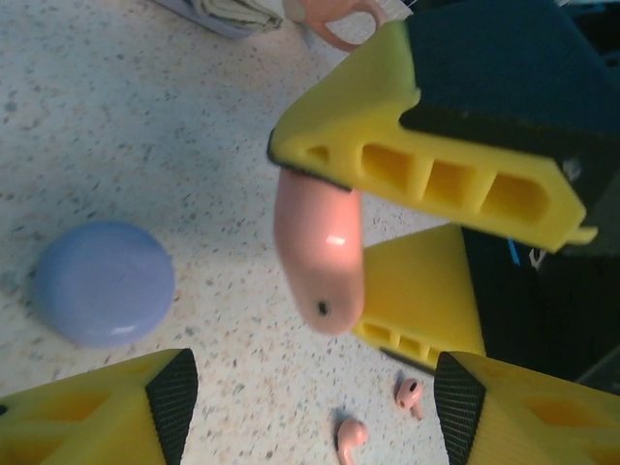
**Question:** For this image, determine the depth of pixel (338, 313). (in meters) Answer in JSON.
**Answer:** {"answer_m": 0.101}

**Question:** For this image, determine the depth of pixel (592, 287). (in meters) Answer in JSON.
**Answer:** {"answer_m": 0.097}

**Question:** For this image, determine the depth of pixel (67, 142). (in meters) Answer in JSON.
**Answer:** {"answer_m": 0.160}

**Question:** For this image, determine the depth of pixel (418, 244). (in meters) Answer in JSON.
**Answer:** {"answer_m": 0.142}

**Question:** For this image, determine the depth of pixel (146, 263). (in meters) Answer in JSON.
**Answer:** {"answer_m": 0.150}

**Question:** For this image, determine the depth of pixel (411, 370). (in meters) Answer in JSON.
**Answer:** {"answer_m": 0.297}

